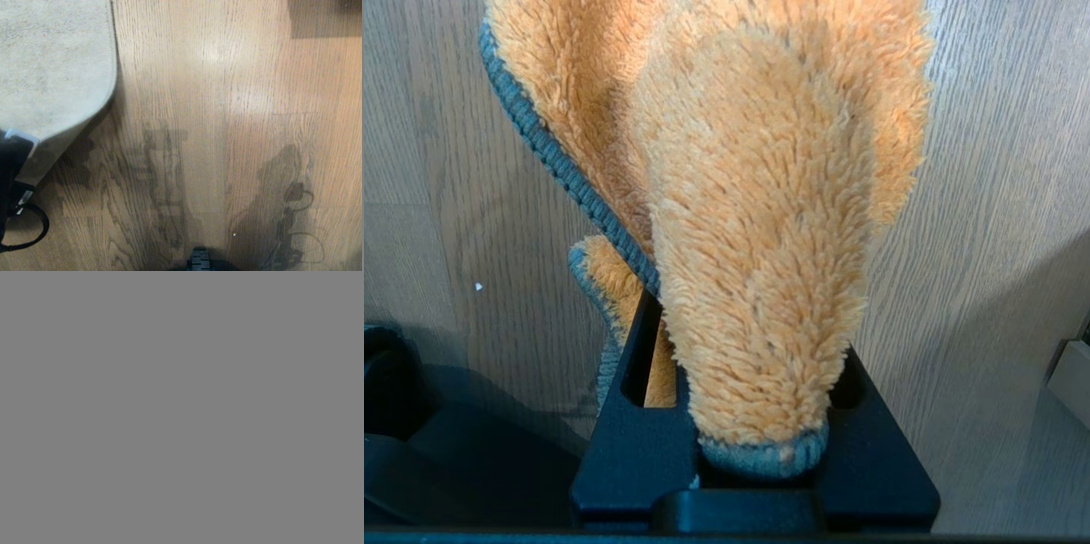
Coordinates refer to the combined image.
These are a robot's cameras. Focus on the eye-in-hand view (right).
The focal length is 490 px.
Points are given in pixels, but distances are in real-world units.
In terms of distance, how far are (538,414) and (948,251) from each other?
1.473 feet

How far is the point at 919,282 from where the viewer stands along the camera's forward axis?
467 mm

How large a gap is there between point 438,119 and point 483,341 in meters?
0.22

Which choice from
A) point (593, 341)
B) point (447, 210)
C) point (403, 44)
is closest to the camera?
point (403, 44)

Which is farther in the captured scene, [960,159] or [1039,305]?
[1039,305]

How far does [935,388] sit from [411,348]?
1.806 feet

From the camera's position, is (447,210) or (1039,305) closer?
(447,210)

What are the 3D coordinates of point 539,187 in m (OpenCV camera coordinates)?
(-0.165, -0.074, 0.415)

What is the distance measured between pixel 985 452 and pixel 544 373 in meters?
0.49

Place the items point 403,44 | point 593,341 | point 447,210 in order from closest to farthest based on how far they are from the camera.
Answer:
point 403,44
point 447,210
point 593,341

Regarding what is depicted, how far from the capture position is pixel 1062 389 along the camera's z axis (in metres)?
0.52

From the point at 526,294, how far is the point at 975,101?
16.62 inches

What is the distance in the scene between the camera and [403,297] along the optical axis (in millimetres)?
461

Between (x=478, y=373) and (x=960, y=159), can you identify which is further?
(x=478, y=373)

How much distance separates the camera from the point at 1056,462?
0.58 meters

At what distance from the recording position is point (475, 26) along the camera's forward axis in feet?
1.17

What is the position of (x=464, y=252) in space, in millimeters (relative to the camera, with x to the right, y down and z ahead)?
(-249, -19, 442)

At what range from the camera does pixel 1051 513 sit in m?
0.61

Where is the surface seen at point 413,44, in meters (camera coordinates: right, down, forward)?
(-0.247, -0.179, 0.363)

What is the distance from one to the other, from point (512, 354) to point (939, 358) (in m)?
0.44

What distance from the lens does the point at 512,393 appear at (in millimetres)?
514

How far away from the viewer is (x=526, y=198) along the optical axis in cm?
42.0

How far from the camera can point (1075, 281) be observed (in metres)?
0.48
